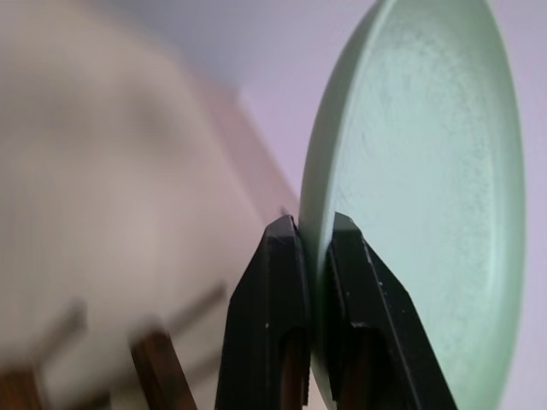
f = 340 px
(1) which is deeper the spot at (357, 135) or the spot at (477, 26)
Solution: The spot at (477, 26)
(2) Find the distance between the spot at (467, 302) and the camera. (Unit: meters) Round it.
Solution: 0.19m
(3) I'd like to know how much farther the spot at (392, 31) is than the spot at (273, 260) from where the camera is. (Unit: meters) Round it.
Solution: 0.05m
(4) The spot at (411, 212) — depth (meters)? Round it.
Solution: 0.15m
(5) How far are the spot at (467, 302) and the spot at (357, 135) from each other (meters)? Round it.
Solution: 0.13m
